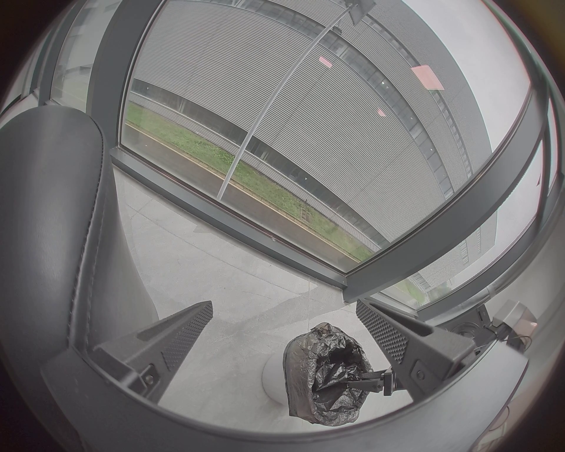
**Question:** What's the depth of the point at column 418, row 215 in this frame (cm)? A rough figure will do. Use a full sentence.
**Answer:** From the viewpoint of this photo, the point at column 418, row 215 is 54 centimeters away.

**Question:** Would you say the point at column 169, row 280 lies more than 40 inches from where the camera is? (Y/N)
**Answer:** N

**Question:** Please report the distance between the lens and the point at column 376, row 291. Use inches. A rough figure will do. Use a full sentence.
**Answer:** Measured from the camera, the point at column 376, row 291 is 25 inches away.

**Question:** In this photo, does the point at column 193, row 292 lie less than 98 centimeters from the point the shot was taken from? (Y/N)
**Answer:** Y

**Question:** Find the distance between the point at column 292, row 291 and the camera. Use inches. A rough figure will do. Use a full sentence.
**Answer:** The point at column 292, row 291 is at a depth of 24 inches.

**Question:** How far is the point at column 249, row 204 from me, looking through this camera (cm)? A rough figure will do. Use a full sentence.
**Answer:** From where the picture was taken, the point at column 249, row 204 is about 62 centimeters away.

